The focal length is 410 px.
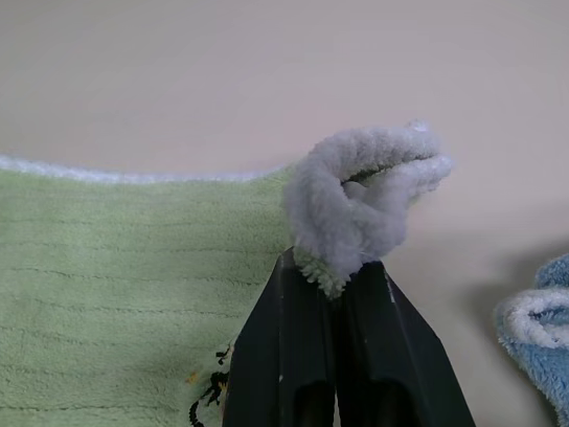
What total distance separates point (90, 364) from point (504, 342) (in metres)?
0.14

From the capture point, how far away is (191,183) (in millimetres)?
195

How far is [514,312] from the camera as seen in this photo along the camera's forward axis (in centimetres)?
11.4

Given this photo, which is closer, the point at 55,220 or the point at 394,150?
the point at 394,150

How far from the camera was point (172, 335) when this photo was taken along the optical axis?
0.14m

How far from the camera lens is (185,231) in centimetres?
17.6

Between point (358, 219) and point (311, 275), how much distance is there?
13 millimetres

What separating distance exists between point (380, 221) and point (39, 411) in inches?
5.28

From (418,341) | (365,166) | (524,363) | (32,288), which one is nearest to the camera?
(418,341)

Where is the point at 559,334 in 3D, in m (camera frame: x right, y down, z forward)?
(0.073, 0.032, 0.108)

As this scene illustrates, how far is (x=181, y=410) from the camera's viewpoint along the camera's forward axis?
0.13m

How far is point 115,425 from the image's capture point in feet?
0.42

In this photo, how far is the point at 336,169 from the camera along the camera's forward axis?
0.08 meters

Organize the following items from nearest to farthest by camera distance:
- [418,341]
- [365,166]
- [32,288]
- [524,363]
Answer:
1. [418,341]
2. [365,166]
3. [524,363]
4. [32,288]

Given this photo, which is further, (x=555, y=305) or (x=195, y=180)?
(x=195, y=180)

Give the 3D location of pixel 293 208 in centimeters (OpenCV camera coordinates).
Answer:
(0.2, -0.1, 7.6)

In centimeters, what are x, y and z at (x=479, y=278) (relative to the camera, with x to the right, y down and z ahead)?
(6.8, 2.3, 14.2)

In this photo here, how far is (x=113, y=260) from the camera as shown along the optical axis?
17.0cm

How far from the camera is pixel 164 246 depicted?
0.564ft

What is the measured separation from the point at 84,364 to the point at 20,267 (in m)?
0.06

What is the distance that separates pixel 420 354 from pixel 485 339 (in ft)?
0.27

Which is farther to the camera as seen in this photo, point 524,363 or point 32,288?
point 32,288

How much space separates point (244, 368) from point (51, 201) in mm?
176
